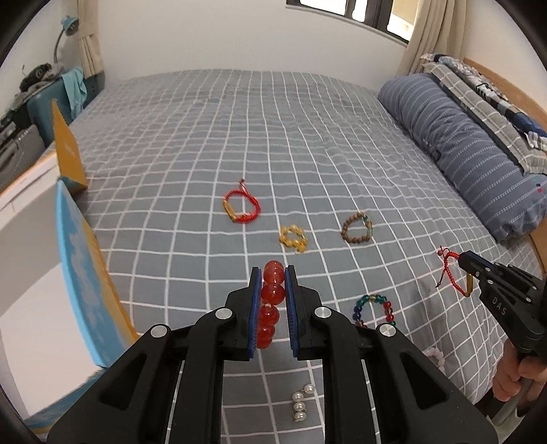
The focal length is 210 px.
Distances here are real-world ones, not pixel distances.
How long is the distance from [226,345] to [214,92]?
0.840 metres

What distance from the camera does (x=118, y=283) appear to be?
20.9cm

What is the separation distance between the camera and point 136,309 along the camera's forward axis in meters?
0.194

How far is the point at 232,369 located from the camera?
0.583ft

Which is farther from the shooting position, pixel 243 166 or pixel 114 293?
pixel 243 166

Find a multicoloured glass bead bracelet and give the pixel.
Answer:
[374,309]

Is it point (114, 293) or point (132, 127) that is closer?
point (114, 293)

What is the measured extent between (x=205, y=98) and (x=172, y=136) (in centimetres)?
28.7

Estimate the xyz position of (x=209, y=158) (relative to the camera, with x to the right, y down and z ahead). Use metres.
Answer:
(-0.130, -0.138, 0.408)

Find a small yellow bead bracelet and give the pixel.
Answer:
(293, 237)

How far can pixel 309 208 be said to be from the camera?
340 mm

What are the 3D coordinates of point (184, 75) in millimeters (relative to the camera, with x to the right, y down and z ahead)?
(-405, -682, 723)

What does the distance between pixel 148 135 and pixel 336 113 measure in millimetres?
651

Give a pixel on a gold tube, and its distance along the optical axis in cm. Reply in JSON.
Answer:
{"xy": [241, 205], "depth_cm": 32.6}

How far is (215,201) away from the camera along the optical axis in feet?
1.063

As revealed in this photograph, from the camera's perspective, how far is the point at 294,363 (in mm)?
187

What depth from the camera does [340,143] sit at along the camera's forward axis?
53.7cm

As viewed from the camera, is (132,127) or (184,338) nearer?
(184,338)

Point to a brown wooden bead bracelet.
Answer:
(356,229)

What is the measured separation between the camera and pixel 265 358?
0.189 meters

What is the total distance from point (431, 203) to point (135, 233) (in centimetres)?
61.5
